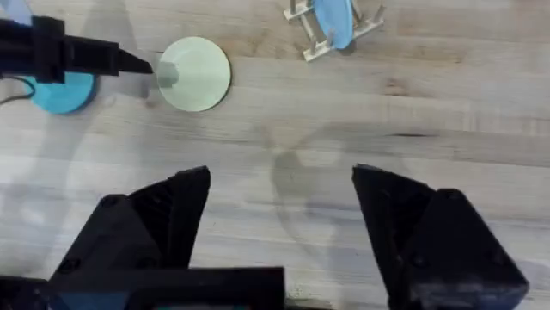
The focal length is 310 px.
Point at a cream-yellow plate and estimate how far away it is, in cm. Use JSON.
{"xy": [193, 70], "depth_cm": 49.3}
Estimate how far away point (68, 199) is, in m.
0.508
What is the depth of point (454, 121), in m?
0.473
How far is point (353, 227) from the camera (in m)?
0.484
